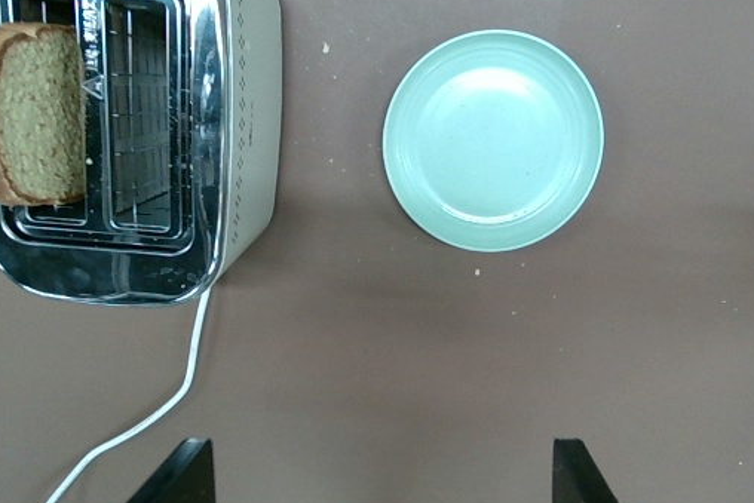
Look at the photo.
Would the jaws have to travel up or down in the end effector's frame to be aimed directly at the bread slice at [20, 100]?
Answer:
Up.
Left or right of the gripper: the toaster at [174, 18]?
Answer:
Left.
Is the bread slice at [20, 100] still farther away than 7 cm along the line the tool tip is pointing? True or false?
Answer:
True.
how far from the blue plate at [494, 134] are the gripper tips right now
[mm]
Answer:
~403 mm.
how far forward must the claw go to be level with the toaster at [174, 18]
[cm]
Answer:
~18.1 cm.
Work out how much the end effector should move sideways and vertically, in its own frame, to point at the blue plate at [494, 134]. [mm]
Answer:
Right by 77 mm, then up by 121 mm.
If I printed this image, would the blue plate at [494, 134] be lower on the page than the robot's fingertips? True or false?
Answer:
False.
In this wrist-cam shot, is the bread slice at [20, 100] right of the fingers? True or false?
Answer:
False.
